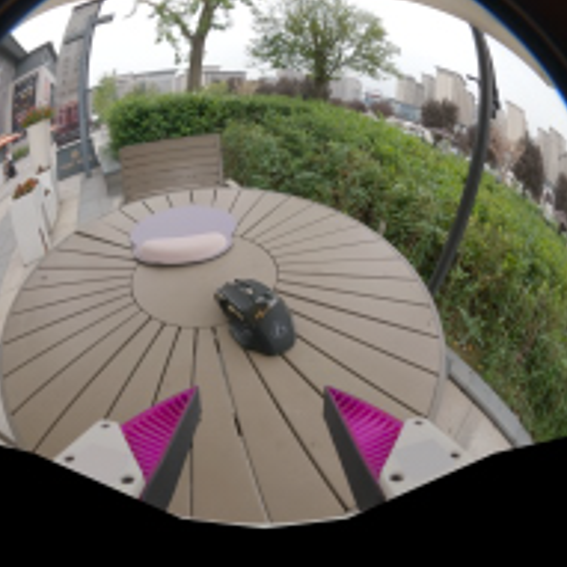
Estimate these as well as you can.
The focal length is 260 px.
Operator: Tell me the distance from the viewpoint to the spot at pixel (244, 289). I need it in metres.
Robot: Depth: 0.342 m.
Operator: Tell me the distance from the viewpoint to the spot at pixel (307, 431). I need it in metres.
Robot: Depth: 0.236 m.
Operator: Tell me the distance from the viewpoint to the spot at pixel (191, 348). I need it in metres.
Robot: Depth: 0.298 m.
